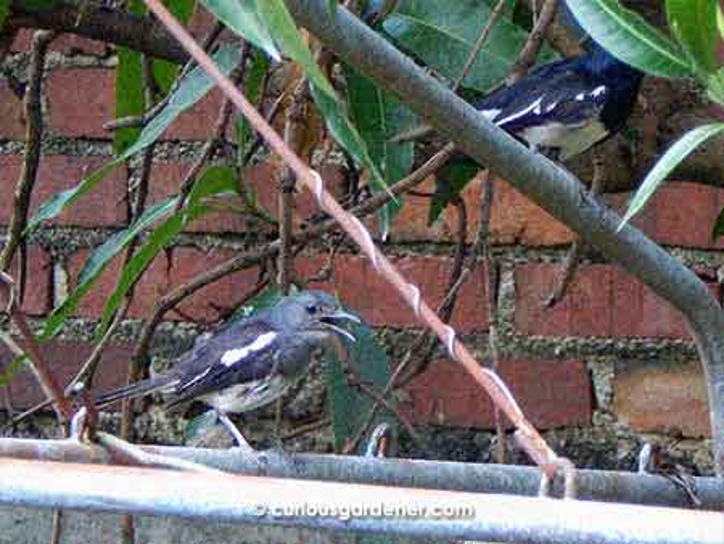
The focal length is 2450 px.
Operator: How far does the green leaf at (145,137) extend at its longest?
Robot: about 0.19 m
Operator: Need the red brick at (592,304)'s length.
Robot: about 0.17 m
